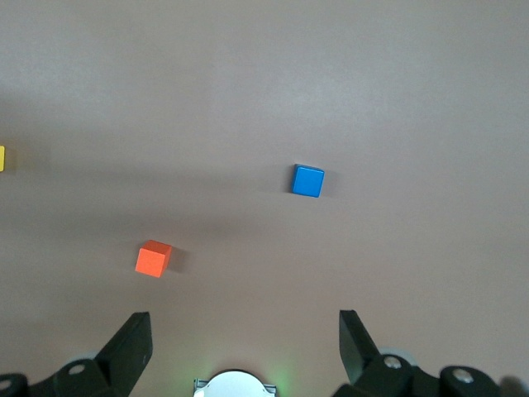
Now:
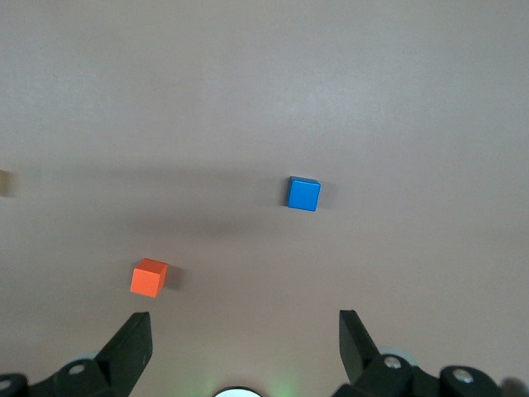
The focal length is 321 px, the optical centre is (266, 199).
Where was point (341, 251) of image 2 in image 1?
[341, 238]
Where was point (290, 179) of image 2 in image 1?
[295, 166]
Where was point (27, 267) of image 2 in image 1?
[32, 245]
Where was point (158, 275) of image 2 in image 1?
[163, 256]
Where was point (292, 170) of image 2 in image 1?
[297, 158]
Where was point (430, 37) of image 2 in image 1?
[433, 35]
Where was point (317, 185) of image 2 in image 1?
[321, 172]
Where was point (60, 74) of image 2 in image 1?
[75, 55]
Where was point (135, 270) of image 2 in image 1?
[141, 250]
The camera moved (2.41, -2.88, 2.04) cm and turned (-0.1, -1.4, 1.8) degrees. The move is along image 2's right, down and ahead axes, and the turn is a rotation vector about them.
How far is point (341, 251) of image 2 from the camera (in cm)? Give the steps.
Same point in image 1: (341, 238)
Lens distortion: small
Corrected for the turn = (341, 238) rotated by (0.1, 1.4, -1.8) degrees = (350, 235)
Disparity in y = 235 - 251 = -16 px
Pixels from centre = 235 - 199 = 36 px
Depth = (focal length · move down - pixels from centre · move ahead) / disparity = (321 · (-2.88) - 36 · 2.04) / (-16) = (-924.48 - 73.44) / (-16) = -997.92 / (-16) = 62.4 cm
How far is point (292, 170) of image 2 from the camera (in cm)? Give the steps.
Same point in image 1: (297, 158)
Lens distortion: small
Corrected for the turn = (297, 158) rotated by (0.1, 1.4, -1.8) degrees = (304, 156)
Disparity in y = 156 - 170 = -14 px
Pixels from centre = 156 - 199 = -43 px
Depth = (focal length · move down - pixels from centre · move ahead) / disparity = (321 · (-2.88) - (-43) · 2.04) / (-14) = (-924.48 - (-87.72)) / (-14) = -836.76 / (-14) = 59.8 cm
